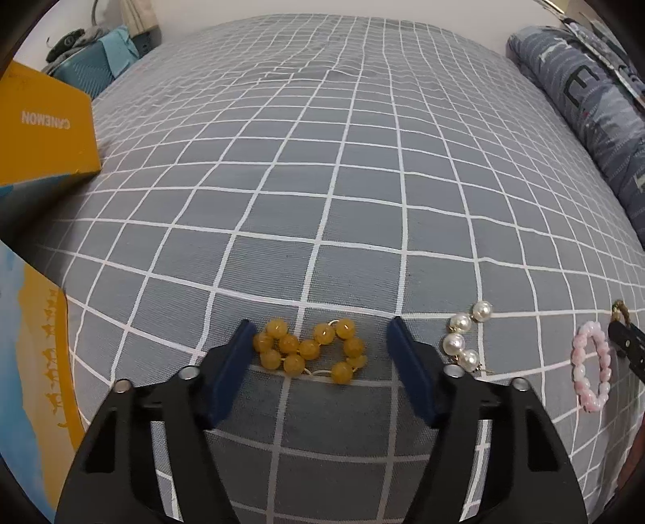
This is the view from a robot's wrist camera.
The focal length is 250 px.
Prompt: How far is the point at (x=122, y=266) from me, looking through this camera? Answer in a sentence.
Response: The z-distance from the camera to the point at (x=122, y=266) is 13 cm.

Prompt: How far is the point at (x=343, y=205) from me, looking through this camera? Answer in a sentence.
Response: The z-distance from the camera to the point at (x=343, y=205) is 16 cm.

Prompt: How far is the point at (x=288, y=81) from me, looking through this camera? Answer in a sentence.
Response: The z-distance from the camera to the point at (x=288, y=81) is 29 cm.

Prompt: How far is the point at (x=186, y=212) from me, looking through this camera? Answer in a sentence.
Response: The z-distance from the camera to the point at (x=186, y=212) is 15 cm.

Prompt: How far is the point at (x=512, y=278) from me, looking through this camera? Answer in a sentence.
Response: The z-distance from the camera to the point at (x=512, y=278) is 13 cm.

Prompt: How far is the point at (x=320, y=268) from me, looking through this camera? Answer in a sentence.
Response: The z-distance from the camera to the point at (x=320, y=268) is 13 cm.

